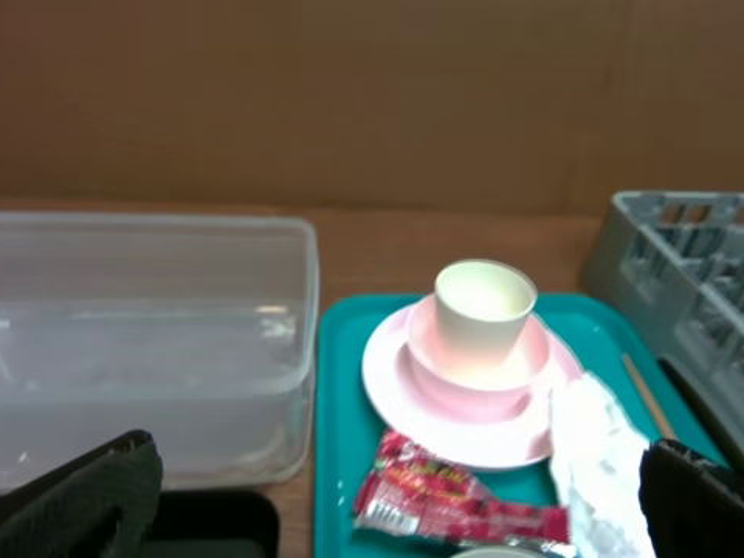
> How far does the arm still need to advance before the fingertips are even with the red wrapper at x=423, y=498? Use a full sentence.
The remaining forward travel before the fingers are even with the red wrapper at x=423, y=498 is 16.5 centimetres.
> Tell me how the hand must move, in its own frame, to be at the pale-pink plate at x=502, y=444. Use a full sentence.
Go 7.5 centimetres to the right, 20.7 centimetres down and 21.8 centimetres forward.
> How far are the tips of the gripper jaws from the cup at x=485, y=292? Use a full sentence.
The distance from the fingertips to the cup at x=485, y=292 is 32.5 centimetres.
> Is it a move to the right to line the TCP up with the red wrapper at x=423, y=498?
yes
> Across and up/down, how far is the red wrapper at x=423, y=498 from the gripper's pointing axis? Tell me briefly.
It's 1.3 centimetres to the right and 20.4 centimetres down.
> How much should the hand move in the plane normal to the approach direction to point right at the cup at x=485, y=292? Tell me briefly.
It's 6.7 centimetres to the right and 11.7 centimetres down.
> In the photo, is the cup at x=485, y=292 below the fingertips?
No.
